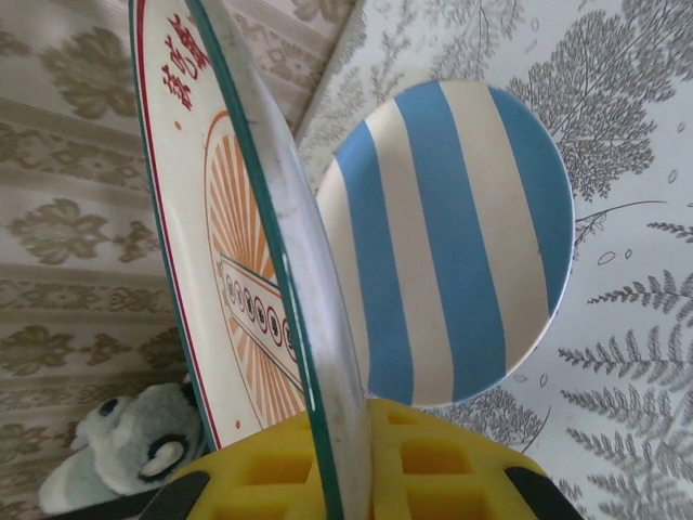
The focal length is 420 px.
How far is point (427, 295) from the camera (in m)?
0.261
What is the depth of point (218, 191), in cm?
15.8
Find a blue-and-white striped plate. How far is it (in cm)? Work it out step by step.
Location: (446, 200)
Edges: (417, 86), (491, 385)
Size in the image = √((491 − 417)² + (385 − 86)²) = 308 px
True size ≈ 18.9 cm
Depth = focal length × true size ÷ size in the image = 420 × 18.9 ÷ 308 = 25.8 cm
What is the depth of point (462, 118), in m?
0.252
